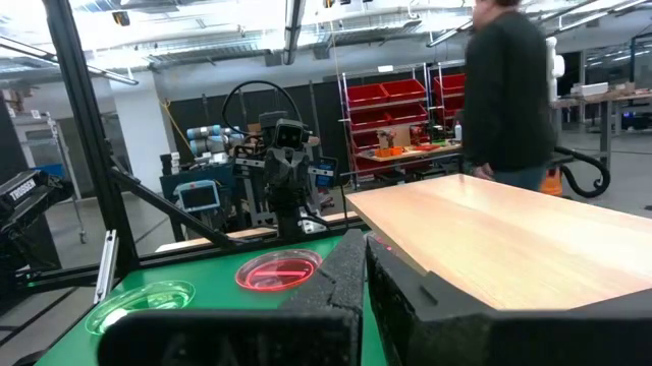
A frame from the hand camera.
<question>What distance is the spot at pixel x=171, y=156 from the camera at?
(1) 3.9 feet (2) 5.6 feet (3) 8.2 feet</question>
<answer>3</answer>
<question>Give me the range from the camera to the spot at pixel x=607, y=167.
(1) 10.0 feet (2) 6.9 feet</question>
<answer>1</answer>
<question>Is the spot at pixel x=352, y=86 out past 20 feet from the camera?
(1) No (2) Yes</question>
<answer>1</answer>
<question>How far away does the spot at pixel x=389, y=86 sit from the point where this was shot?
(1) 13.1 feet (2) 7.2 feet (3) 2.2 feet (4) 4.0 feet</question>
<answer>1</answer>
